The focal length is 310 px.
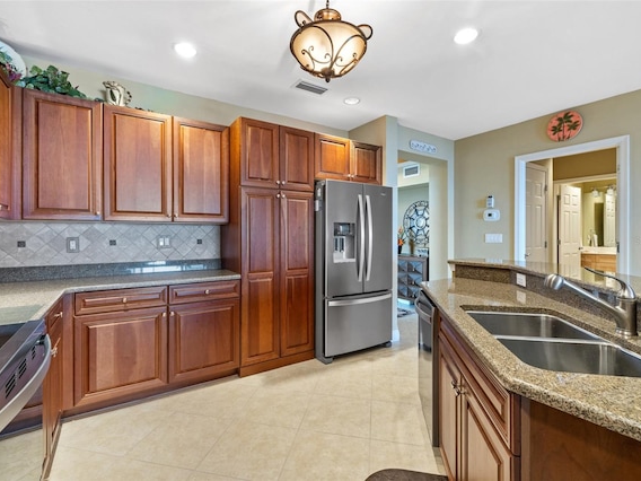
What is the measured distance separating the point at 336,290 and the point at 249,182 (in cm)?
134

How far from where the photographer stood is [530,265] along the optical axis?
7.32ft

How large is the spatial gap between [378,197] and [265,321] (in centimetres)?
173

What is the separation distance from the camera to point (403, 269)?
18.1ft

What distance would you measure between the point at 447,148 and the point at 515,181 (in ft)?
3.39

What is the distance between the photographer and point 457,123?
400 centimetres

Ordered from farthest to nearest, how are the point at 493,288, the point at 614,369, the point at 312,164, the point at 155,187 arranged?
the point at 312,164 > the point at 155,187 > the point at 493,288 > the point at 614,369

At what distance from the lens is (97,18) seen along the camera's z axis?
1991 mm

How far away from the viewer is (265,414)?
2206 millimetres

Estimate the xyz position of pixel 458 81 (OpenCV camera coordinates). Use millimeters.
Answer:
(1280, -1471, 2905)

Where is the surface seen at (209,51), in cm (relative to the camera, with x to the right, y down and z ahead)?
(-86, -145, 236)

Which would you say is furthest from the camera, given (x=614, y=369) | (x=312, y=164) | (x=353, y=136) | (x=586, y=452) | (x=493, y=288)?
(x=353, y=136)

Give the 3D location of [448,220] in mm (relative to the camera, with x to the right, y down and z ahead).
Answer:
(1910, -294, 4678)

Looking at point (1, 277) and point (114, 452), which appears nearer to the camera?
point (114, 452)

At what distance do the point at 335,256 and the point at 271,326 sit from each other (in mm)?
939

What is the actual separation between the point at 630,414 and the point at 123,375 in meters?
2.69

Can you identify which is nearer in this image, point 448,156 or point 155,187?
point 155,187

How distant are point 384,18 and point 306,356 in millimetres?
2888

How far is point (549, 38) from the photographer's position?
2.28 metres

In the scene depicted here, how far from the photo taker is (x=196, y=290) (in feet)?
8.32

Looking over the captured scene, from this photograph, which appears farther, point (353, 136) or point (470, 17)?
point (353, 136)

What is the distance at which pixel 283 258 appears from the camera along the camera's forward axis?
2.98 m

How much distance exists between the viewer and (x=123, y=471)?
166 cm
